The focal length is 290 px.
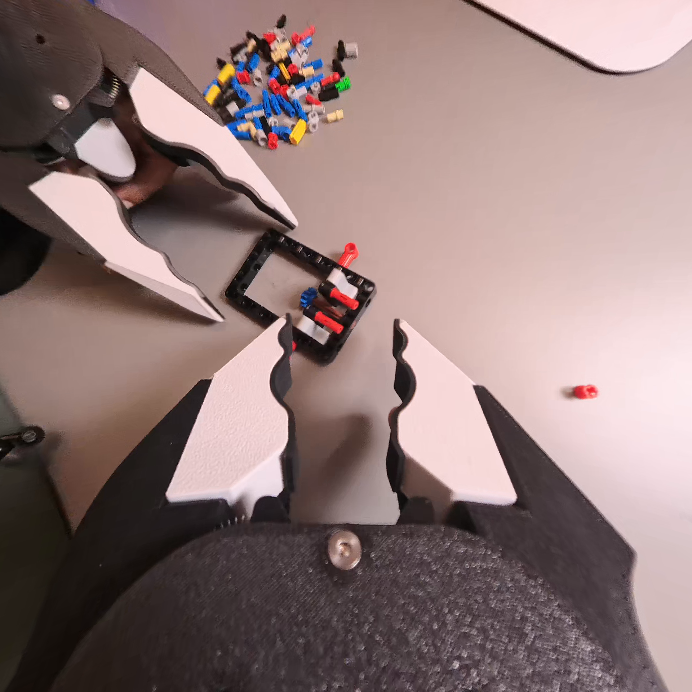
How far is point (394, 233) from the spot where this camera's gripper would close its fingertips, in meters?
0.08

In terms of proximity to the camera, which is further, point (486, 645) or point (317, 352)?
point (317, 352)

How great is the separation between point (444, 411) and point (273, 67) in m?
0.30

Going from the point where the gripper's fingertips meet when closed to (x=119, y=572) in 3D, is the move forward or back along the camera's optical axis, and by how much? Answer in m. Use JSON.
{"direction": "back", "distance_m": 0.103}

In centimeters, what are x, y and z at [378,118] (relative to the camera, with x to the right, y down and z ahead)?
(2.4, -16.8, 21.5)

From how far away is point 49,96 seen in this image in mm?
129

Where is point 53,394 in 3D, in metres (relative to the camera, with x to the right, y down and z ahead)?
(-0.213, 0.035, 0.212)

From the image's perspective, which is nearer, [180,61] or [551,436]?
[551,436]

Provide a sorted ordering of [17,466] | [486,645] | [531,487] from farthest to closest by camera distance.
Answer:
[17,466] > [531,487] > [486,645]

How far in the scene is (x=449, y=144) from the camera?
0.654 ft

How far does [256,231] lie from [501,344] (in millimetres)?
181

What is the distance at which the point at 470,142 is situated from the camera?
0.646 ft

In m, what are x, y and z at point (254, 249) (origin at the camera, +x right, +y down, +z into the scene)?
(-0.062, -0.066, 0.199)

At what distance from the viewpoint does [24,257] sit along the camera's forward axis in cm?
23.3

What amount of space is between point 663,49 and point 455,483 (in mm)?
304

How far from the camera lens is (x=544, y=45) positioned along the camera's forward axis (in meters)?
0.20

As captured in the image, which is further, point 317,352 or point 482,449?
point 317,352

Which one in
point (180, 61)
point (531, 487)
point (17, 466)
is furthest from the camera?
point (180, 61)

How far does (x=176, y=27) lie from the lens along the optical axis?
0.916 ft

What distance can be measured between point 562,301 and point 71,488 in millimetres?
329

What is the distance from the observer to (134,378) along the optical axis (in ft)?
0.67

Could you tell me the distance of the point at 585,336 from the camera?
0.16 metres

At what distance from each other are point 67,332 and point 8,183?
0.13 metres

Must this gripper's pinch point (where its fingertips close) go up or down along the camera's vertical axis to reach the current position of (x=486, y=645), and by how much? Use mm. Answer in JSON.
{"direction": "down", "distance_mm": 56}

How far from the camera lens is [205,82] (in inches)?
10.07

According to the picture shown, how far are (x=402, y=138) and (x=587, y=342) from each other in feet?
0.59

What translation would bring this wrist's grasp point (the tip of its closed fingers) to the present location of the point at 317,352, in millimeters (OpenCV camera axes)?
(-17, 18, 24)
